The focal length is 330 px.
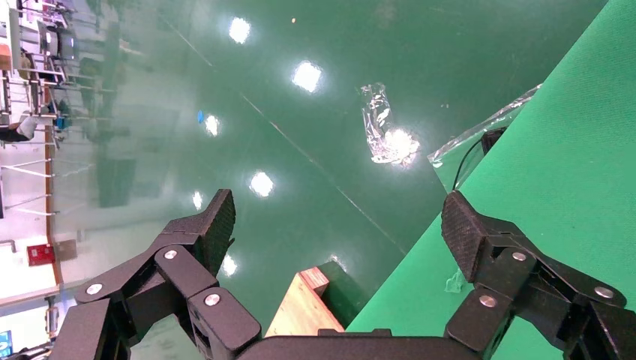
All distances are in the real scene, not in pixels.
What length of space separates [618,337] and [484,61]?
0.867ft

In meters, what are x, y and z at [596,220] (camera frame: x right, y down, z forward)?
(0.172, 0.023, 0.200)

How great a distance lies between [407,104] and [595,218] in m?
0.195

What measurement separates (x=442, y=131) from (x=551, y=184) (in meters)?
0.122

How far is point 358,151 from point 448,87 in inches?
5.05

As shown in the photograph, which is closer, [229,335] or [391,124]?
[229,335]

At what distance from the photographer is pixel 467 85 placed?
297mm

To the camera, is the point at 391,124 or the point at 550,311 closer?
the point at 550,311

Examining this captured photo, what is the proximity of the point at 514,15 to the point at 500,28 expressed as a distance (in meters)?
0.012

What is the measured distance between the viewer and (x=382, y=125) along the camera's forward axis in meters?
0.370

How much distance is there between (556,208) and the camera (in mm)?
211

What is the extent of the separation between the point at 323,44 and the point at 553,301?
40.6cm

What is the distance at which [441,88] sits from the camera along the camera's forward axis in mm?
316

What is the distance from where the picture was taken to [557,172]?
211mm

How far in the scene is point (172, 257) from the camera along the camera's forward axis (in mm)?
102

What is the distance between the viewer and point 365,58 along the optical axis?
38.2 centimetres

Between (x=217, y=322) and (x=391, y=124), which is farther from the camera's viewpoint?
(x=391, y=124)

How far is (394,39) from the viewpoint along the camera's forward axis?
13.82 inches

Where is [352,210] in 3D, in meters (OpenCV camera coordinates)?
(0.042, 0.033, 0.415)

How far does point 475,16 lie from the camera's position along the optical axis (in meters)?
0.288

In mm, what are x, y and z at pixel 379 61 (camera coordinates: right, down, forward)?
(69, -138, 367)
